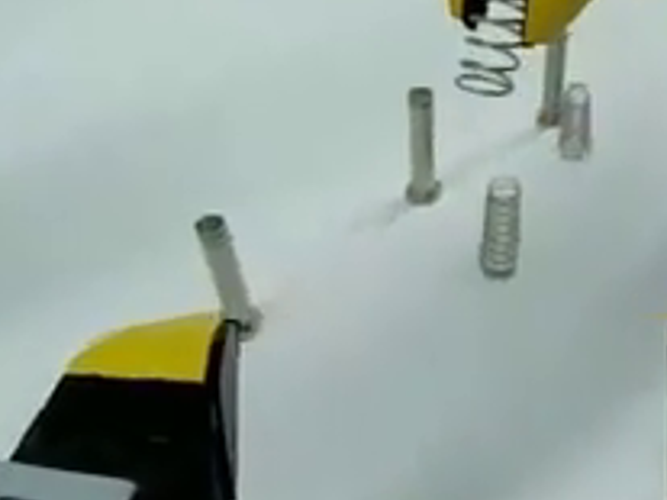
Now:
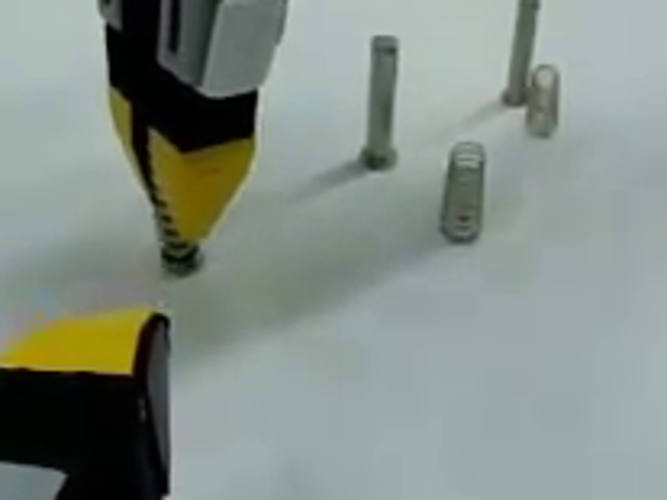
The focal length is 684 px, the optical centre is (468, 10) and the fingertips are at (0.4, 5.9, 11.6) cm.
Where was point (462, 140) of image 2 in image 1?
[498, 172]
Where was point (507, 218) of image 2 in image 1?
[542, 247]
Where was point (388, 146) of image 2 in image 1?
[431, 180]
